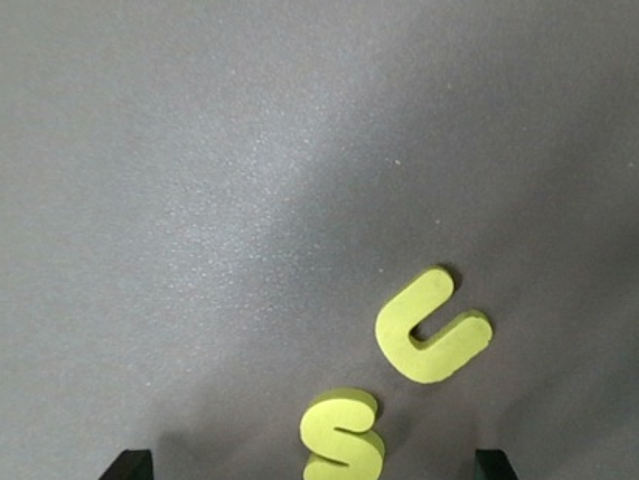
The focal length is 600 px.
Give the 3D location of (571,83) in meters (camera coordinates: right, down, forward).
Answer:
(0.060, -0.037, 0.139)

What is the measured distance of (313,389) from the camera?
15.4 centimetres

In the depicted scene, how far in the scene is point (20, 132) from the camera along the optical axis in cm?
16.1

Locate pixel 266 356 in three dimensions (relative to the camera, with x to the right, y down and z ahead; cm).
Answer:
(-1.3, 3.0, 15.5)

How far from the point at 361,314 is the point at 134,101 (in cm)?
7.9

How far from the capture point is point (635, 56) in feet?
0.448

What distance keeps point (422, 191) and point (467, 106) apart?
0.023 m

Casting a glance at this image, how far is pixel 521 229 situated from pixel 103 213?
4.17 inches

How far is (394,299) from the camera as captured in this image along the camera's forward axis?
5.62 inches

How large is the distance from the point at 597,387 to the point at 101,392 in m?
0.127

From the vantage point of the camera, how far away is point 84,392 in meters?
0.163

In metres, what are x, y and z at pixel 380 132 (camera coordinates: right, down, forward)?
(0.015, -0.026, 0.147)

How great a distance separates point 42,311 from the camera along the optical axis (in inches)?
6.42

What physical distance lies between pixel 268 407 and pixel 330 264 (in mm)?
41

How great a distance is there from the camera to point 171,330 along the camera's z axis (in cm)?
15.8

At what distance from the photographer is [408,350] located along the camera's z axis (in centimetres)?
14.3

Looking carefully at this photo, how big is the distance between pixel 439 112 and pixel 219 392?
0.090m

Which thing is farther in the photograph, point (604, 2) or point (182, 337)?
point (182, 337)

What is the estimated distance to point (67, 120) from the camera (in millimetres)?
159
